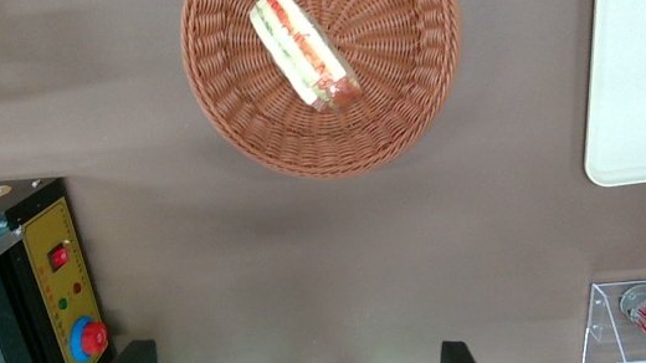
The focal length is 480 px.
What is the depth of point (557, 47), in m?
0.56
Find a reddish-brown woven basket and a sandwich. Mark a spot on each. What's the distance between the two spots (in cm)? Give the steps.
Reddish-brown woven basket: at (398, 76), depth ≈ 56.4 cm
Sandwich: at (302, 49), depth ≈ 46.7 cm
Difference across the image ≈ 10.5 cm
Depth difference = 56.4 - 46.7 = 9.7 cm
Straight-line distance = √(difference across the image² + depth difference²) = √(10.5² + 9.7²) = 14.3 cm
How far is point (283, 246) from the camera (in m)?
0.66
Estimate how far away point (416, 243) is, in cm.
65.3
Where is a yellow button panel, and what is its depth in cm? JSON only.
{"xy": [56, 287], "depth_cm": 57.8}
